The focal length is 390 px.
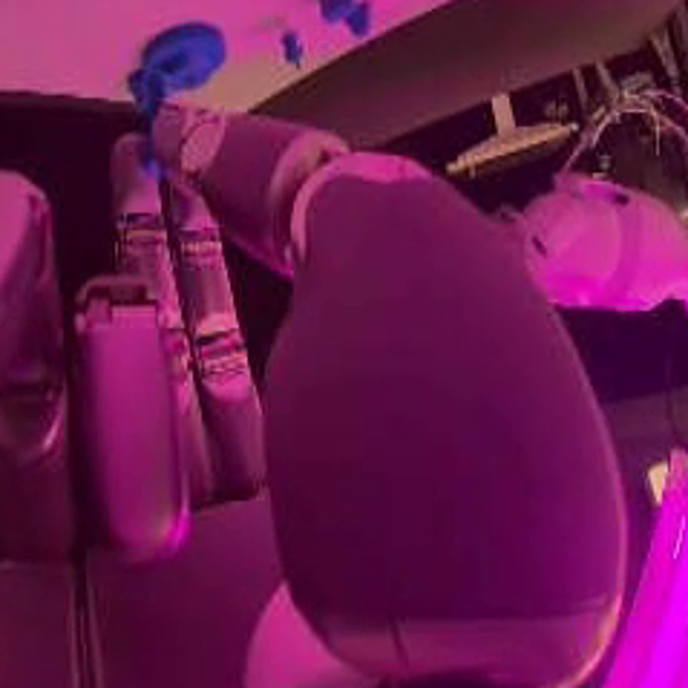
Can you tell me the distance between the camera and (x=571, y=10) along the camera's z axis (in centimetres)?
33.4

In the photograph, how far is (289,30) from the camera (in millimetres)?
249

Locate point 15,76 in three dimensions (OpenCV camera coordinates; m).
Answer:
(-0.205, -0.130, 0.162)

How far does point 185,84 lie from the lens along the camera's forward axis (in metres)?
0.227

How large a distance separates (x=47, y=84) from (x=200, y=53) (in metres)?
0.112

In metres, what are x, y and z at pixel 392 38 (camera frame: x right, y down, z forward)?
(0.053, -0.228, 0.322)

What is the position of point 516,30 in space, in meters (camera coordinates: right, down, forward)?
(0.209, -0.275, 0.366)

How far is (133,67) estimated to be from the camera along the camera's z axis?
0.711 ft

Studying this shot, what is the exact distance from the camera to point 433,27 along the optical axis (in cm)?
31.9

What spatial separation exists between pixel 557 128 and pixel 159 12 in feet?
5.423

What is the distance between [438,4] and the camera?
0.272 m

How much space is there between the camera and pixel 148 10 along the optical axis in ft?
0.552

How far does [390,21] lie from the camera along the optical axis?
280 millimetres

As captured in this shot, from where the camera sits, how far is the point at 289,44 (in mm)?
231

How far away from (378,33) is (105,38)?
228 mm
